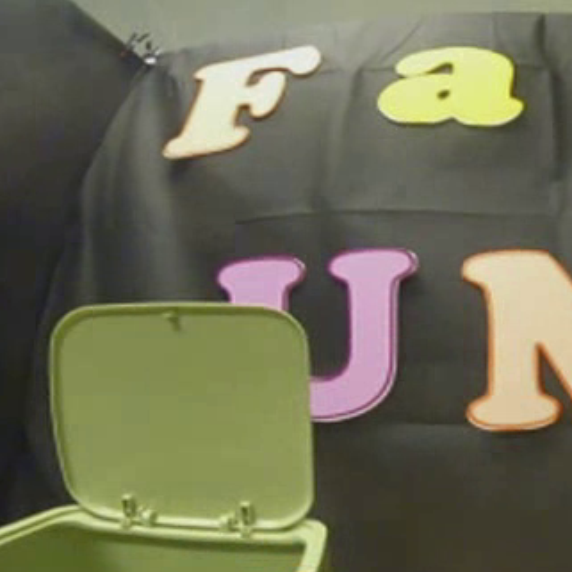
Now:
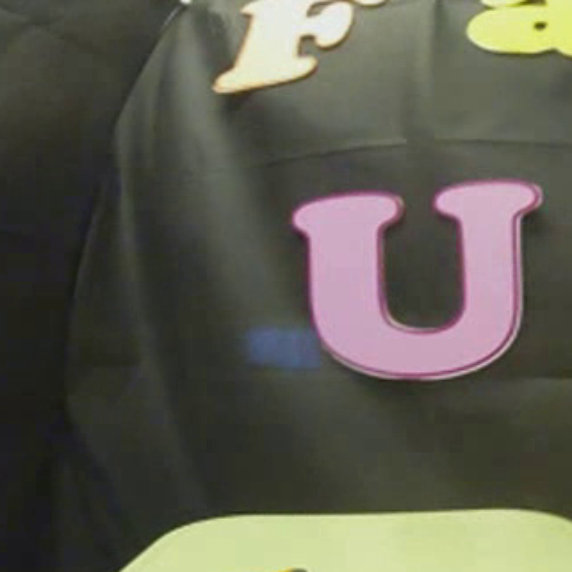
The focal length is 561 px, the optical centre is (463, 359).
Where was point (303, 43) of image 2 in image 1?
[240, 113]
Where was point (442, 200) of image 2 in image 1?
[336, 265]
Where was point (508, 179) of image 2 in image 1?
[392, 246]
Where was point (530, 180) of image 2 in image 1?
[409, 248]
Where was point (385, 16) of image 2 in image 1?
[312, 86]
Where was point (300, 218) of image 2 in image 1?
[224, 277]
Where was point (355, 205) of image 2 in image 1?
[268, 268]
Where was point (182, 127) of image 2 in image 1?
[136, 188]
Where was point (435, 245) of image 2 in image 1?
[329, 305]
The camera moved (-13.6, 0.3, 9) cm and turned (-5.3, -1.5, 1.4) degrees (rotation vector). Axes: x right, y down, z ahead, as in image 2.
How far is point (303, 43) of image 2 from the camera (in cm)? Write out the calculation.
In image 1: (240, 113)
Lens distortion: too large to triangulate
Depth by eye ≈ 73.4 cm
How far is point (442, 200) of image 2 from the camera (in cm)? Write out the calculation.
In image 1: (336, 265)
Lens distortion: too large to triangulate
Depth by eye ≈ 65.4 cm
